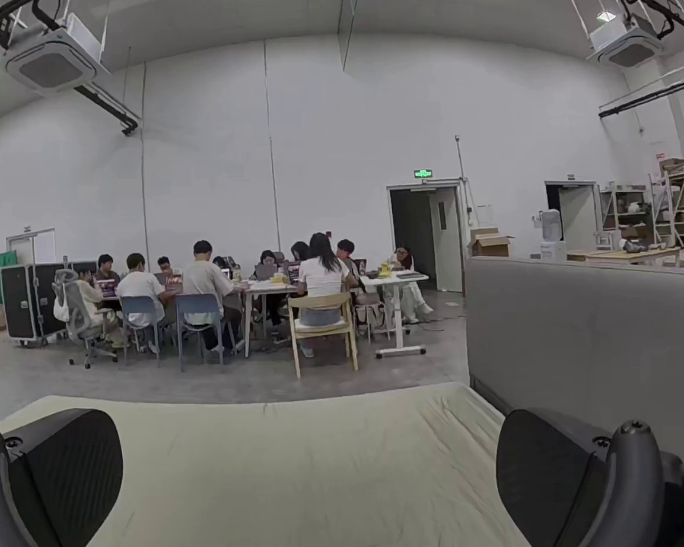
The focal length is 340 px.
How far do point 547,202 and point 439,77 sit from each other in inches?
139.90

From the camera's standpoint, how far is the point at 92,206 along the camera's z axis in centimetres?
547.9

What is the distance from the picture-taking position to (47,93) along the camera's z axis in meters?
2.538

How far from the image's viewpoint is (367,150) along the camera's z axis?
19.787ft

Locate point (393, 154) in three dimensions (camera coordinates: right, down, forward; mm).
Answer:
(994, -2229, 6090)

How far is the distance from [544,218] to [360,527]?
187.08 inches

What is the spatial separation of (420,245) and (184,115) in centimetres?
559.5

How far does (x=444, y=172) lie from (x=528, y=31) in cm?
416.7

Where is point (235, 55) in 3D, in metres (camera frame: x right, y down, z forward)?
(-2.062, -4.378, 5.602)

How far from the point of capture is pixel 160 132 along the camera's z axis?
18.192 feet

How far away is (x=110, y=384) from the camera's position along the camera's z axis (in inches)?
101.92

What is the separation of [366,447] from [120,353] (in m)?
3.997

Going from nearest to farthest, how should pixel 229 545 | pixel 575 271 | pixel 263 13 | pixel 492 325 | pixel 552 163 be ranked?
pixel 229 545
pixel 575 271
pixel 492 325
pixel 263 13
pixel 552 163

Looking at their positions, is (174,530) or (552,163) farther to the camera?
(552,163)

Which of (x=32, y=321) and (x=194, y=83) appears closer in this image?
(x=32, y=321)

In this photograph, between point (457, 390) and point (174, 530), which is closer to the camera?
point (174, 530)

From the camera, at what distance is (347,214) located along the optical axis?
6065 millimetres

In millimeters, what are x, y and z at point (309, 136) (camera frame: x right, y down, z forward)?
(-573, -2528, 5888)

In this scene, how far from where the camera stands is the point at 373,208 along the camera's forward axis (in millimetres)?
6114

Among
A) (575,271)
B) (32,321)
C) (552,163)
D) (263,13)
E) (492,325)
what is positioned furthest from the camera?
(552,163)

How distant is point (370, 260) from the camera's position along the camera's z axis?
616.7 cm

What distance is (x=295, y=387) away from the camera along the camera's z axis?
8.687ft

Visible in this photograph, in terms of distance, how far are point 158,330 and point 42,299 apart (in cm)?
259.6
